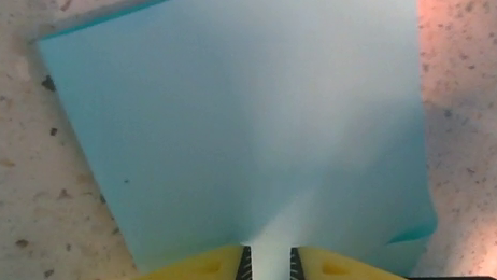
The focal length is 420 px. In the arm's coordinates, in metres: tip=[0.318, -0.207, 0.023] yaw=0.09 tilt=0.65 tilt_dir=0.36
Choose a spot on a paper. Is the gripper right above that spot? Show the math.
Paper: at (245, 101)
Spot straight below the gripper: (238, 235)
Error right in the image ≈ 0.003 m
Error up in the image ≈ 0.035 m
Image right, in the arm's axes = (cos(yaw), sin(yaw)) = (cos(0.09), sin(0.09)) = (0.996, 0.090)
Image up, in the arm's axes = (-sin(yaw), cos(yaw)) = (-0.090, 0.996)
Move = error right × image right + error up × image up = 0.003 × (0.996, 0.090) + 0.035 × (-0.090, 0.996) = (0.000, 0.035) m
Target = tip + move = (0.318, -0.207) + (0.000, 0.035) = (0.318, -0.172) m
Distance to move = √(0.000² + 0.035²) = 0.035 m
Lined up (within 0.02 m)? 0.035 ≥ 0.02, so no
